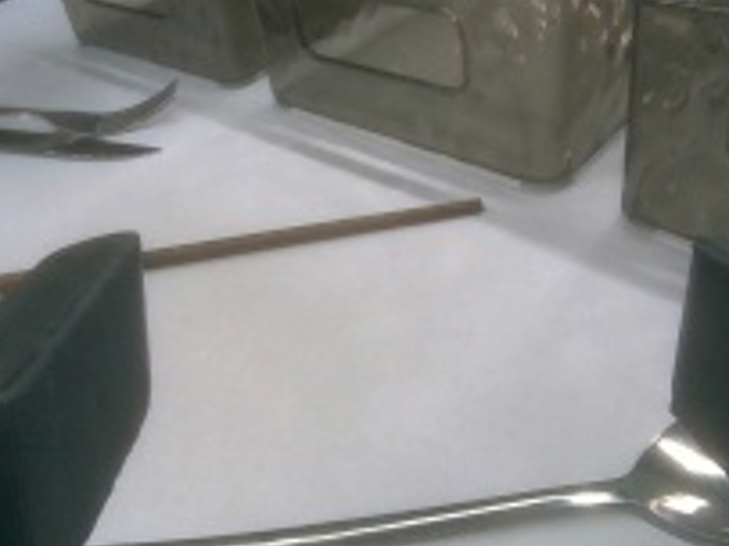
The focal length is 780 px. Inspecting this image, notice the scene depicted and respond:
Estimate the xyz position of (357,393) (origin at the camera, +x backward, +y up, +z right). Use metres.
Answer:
(-0.219, -0.033, -0.002)

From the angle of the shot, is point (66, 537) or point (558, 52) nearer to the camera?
point (66, 537)

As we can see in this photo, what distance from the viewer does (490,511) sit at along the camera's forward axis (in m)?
0.18

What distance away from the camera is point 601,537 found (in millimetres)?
178

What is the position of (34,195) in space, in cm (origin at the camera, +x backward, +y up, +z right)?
(-32.4, 3.3, -14.0)

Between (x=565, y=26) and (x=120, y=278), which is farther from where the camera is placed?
(x=565, y=26)

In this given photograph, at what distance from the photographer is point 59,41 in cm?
45.8

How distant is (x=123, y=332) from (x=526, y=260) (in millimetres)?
181

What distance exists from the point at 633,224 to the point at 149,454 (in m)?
0.17

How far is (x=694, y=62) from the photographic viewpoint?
20.8 cm

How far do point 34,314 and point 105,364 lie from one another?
0.01 meters

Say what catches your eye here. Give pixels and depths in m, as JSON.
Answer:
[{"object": "spoon", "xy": [389, 526], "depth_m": 0.186}]

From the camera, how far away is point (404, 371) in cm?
22.2

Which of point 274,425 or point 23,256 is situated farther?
point 23,256

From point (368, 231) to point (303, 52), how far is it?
0.312ft

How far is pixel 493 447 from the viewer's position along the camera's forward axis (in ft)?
0.66

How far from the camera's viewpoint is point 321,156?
12.49 inches

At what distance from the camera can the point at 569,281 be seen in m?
0.24
